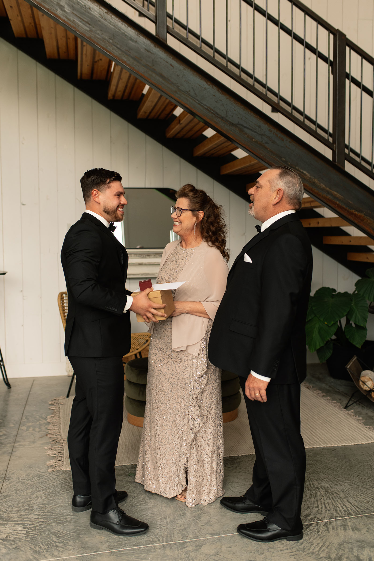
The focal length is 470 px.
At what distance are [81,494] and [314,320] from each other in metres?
2.87

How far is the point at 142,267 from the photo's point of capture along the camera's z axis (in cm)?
506

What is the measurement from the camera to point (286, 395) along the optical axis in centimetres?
220

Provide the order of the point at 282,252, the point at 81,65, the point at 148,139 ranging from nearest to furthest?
the point at 282,252, the point at 81,65, the point at 148,139

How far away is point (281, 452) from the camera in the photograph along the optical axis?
2210 mm

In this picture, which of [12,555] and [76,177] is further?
[76,177]

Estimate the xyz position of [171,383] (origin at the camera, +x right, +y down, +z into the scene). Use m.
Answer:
(-0.09, 0.58, 2.62)

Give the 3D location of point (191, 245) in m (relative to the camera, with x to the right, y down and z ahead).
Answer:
(0.03, -0.20, 2.70)

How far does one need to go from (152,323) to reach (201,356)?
0.37 metres

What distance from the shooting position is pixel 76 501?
2553mm

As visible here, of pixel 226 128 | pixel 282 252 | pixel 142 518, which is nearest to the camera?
pixel 282 252

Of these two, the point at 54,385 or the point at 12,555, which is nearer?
the point at 12,555

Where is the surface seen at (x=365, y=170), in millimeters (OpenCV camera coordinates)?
(1366, -842, 3569)

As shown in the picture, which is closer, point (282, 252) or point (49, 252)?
point (282, 252)

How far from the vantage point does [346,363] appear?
4.91m

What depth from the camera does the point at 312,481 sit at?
9.49ft

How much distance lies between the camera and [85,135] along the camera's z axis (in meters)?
4.93

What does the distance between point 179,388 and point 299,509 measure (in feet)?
2.75

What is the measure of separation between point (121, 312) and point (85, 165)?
3131mm

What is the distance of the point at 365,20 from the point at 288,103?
2.74 m

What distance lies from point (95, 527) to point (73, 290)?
1230 millimetres

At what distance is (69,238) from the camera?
2.27 meters

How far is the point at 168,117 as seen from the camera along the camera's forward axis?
4873mm
